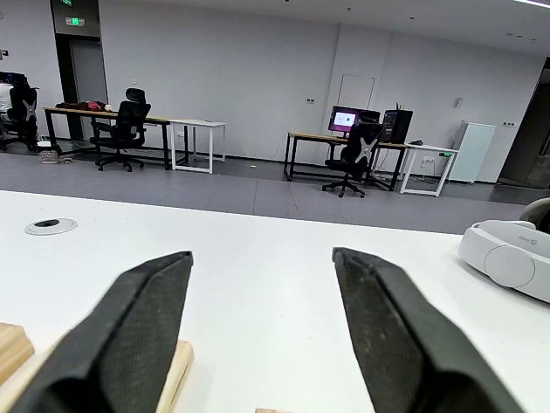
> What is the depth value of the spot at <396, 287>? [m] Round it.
0.06 meters
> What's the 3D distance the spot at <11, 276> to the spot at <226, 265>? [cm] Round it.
21 centimeters
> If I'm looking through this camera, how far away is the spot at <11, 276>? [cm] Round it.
25 centimeters
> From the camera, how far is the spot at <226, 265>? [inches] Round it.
12 inches
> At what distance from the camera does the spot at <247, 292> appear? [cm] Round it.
26 centimeters
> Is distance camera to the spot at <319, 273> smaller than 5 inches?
no
